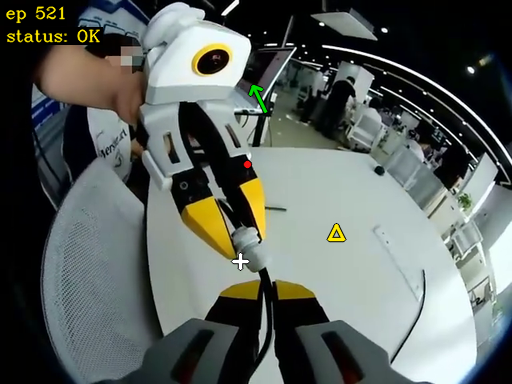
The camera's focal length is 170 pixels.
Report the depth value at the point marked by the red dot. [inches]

Roughly 5 inches.

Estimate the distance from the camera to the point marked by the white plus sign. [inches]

Roughly 11 inches.

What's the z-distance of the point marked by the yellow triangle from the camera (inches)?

Roughly 15 inches.

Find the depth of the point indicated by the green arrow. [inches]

Roughly 20 inches.

